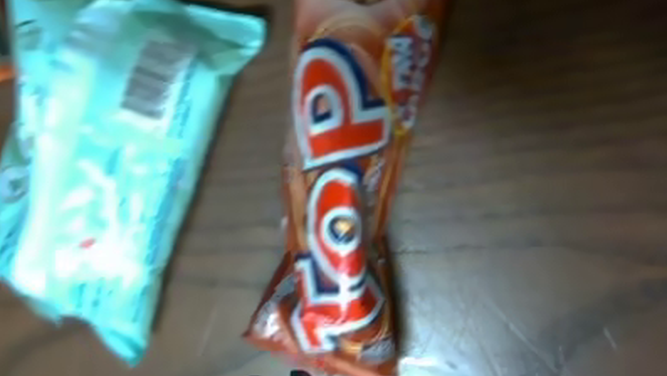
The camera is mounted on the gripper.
Looking at this photo, what's the depth of the spot at pixel (130, 215), in inches? Digits only.
Answer:
7
Let me know whether the spot at pixel (355, 329) is farther from the camera than 9.1 inches.
Answer:
No
Range to the spot at pixel (326, 113), in inches? Digits only.
Answer:
6
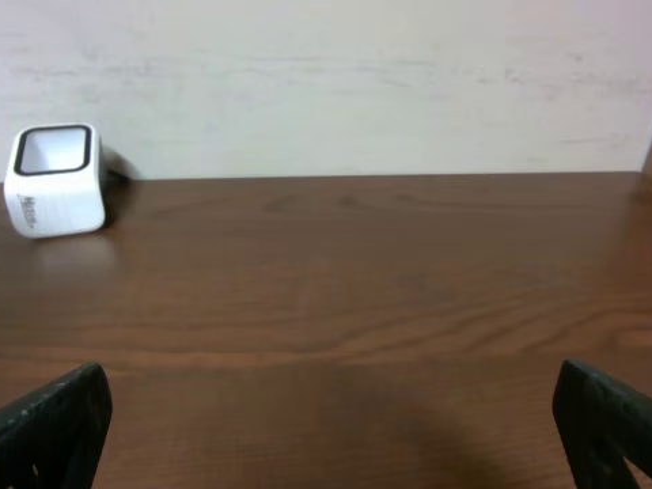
Looking at this photo, what's the depth of the spot at pixel (209, 367), in inches? Digits only.
Answer:
12
Let me know whether the spot at pixel (476, 275) is farther from the camera than 32 inches.
Answer:
No
Range to the spot at pixel (88, 53), in inches? Digits only.
Answer:
20
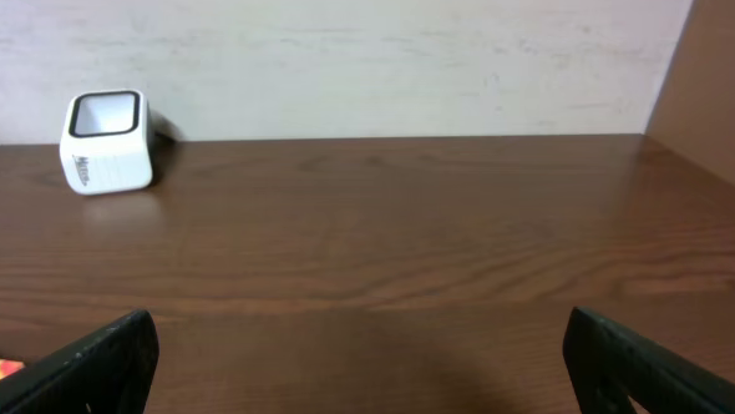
Looking at this photo, what's the depth of the spot at pixel (140, 387), in inches? Digits only.
Answer:
3
Let me know whether the spot at pixel (614, 359) is farther from the camera than 7.4 inches.
Answer:
No
Range to the spot at pixel (52, 119), in inches? Digits only.
Answer:
22
